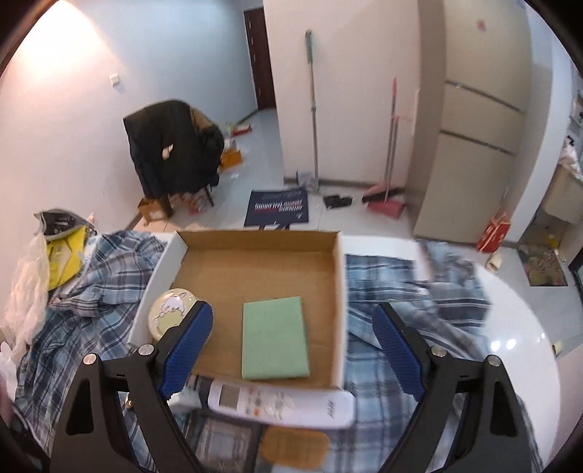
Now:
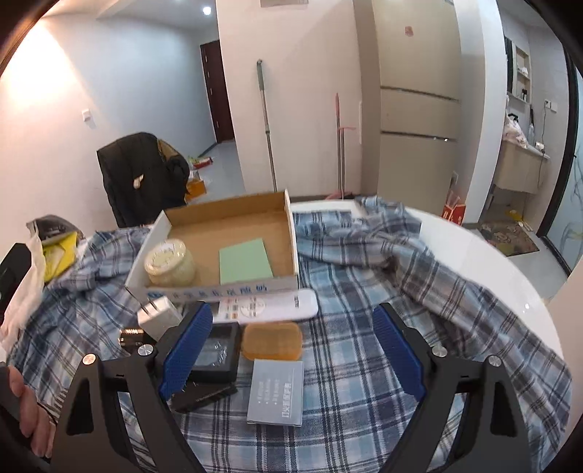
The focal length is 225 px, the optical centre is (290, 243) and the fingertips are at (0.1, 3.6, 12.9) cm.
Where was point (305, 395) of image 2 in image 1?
out of view
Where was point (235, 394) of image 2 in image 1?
out of view
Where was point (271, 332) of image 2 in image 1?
[295, 434]
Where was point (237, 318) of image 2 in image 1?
[259, 416]
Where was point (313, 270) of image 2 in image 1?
[358, 356]
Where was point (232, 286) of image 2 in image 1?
[257, 381]
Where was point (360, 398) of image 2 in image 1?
out of view
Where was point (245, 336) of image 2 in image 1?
[265, 435]
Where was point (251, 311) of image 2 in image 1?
[276, 411]
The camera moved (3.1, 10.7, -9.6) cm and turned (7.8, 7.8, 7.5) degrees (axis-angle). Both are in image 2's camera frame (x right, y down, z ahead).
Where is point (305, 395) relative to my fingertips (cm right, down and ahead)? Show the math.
Same point in image 1: out of view, so can't triangulate
Depth ≈ 17.4 cm
Right of the camera ≈ 1.4 cm
Down from the camera ≈ 14.3 cm
From the fingertips = (right, down, depth) − fingertips = (1.4, 14.3, 17.4) − (0.1, 3.6, 12.9) = (1.3, 10.7, 4.5) cm
Between the fingers? no
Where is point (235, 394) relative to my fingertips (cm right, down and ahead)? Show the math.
Same point in image 1: out of view, so can't triangulate
Depth ≈ 17.7 cm
Right of the camera ≈ -5.4 cm
Down from the camera ≈ 14.8 cm
From the fingertips = (right, down, depth) − fingertips = (-5.4, 14.8, 17.7) − (0.1, 3.6, 12.9) = (-5.5, 11.2, 4.8) cm
Between the fingers? no
